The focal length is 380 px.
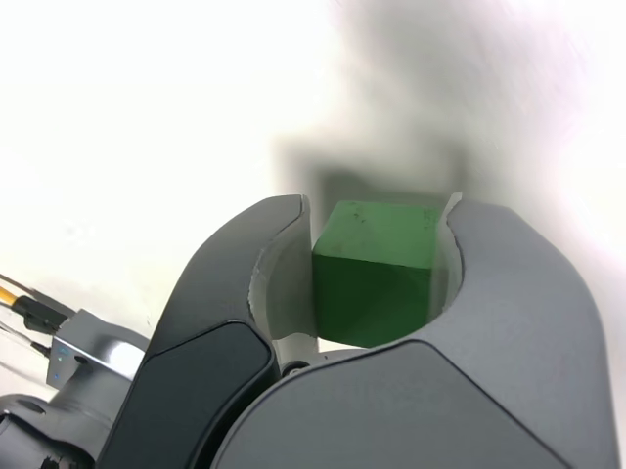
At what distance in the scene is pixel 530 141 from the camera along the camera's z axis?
14.9cm

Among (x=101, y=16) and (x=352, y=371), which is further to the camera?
(x=101, y=16)

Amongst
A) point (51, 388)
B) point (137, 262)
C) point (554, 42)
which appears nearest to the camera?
point (554, 42)

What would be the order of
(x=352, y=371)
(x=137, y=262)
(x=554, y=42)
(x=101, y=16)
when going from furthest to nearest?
(x=137, y=262), (x=101, y=16), (x=554, y=42), (x=352, y=371)

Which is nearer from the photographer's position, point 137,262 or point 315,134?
point 315,134

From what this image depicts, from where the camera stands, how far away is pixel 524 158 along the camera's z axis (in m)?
0.153

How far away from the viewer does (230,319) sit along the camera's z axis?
2.96 inches

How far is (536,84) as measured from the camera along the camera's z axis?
0.138 meters

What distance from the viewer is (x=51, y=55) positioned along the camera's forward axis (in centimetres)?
18.2

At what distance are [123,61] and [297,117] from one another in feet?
0.280

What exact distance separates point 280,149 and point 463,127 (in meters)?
0.080

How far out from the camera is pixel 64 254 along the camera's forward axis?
10.55 inches

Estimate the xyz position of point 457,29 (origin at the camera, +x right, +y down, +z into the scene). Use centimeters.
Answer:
(5.2, -7.3, 13.5)

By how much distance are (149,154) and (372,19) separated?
0.424ft

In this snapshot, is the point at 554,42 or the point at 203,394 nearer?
the point at 203,394

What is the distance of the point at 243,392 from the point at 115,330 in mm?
280

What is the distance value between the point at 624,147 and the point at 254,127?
148 millimetres

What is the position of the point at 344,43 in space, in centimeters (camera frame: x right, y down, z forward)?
(1.3, -7.4, 14.7)

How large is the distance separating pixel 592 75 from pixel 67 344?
1.133ft

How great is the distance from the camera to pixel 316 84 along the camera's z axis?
158 millimetres

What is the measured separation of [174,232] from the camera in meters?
0.228

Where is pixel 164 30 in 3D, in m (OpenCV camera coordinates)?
(-0.062, -0.087, 0.161)

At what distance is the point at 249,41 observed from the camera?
0.509ft
